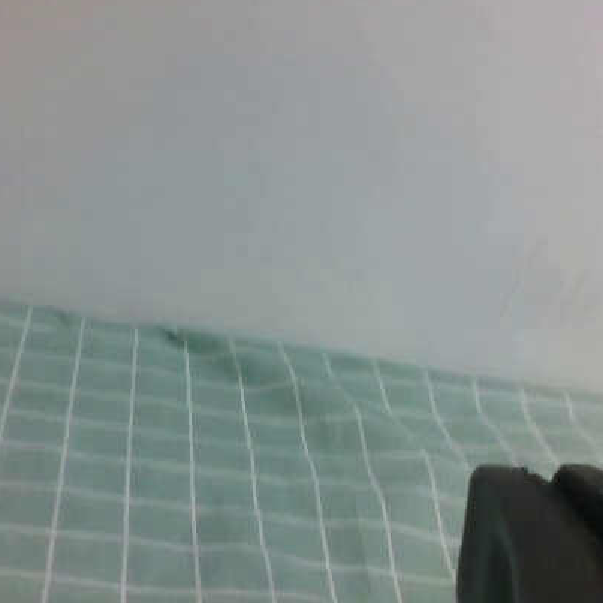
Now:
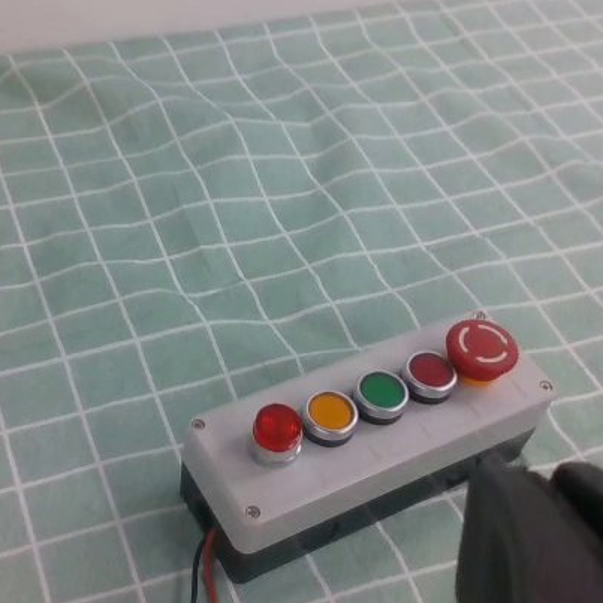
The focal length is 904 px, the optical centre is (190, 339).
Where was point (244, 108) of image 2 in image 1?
[439, 447]
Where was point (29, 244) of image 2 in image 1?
[197, 510]
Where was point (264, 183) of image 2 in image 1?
[444, 523]
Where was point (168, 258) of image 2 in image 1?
[330, 566]
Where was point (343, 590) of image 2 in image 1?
out of view
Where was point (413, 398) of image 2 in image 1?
out of view
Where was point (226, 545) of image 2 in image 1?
out of view
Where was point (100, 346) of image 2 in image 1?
out of view
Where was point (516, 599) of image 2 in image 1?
on the gripper
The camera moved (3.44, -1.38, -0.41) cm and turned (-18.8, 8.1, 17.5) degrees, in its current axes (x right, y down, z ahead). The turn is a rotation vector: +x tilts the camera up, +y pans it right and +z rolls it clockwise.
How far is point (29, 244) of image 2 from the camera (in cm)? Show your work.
In image 1: (197, 510)
Lens distortion: small
Corrected for the turn = (197, 510) rotated by (18.8, -8.1, -17.5) degrees = (76, 224)
Parallax in x = 76 - 29 = 47 px
Pixels from centre = 76 - 190 = -114 px
Depth = (focal length · move right - pixels from centre · move ahead) / parallax = (904 · 3.44 - (-114) · (-0.41)) / 47 = (3109.76 - 46.74) / 47 = 3063.02 / 47 = 65.2 cm
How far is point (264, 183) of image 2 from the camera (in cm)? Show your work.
In image 1: (444, 523)
Lens distortion: small
Corrected for the turn = (444, 523) rotated by (18.8, -8.1, -17.5) degrees = (309, 163)
Parallax in x = 309 - 264 = 45 px
Pixels from centre = 309 - 190 = 119 px
Depth = (focal length · move right - pixels from centre · move ahead) / parallax = (904 · 3.44 - 119 · (-0.41)) / 45 = (3109.76 - (-48.79)) / 45 = 3158.55 / 45 = 70.2 cm
